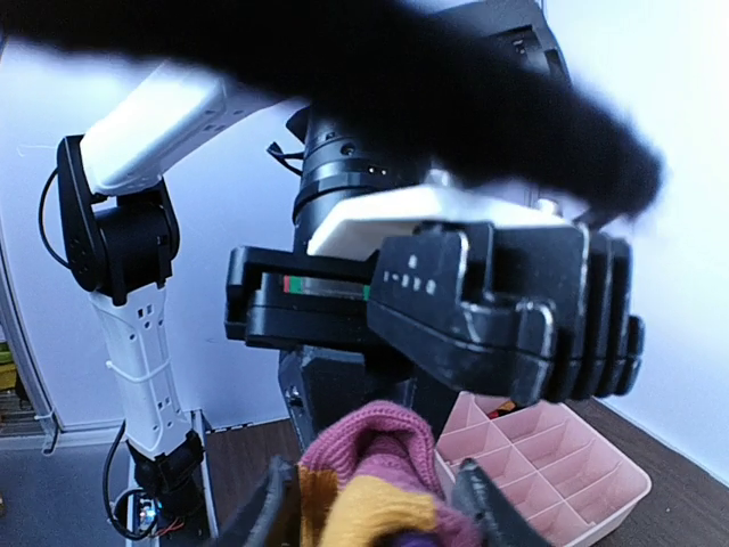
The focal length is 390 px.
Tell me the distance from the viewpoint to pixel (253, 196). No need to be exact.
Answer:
approx. 578 millimeters
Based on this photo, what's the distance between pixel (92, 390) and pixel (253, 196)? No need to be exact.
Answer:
approx. 438 millimeters
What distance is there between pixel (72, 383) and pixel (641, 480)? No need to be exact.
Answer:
approx. 878 millimeters
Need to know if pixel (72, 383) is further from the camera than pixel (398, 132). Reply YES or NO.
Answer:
YES
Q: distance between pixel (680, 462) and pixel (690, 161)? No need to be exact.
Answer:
approx. 508 millimeters
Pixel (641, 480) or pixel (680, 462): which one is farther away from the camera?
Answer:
pixel (680, 462)
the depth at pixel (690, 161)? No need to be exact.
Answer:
approx. 467 millimeters
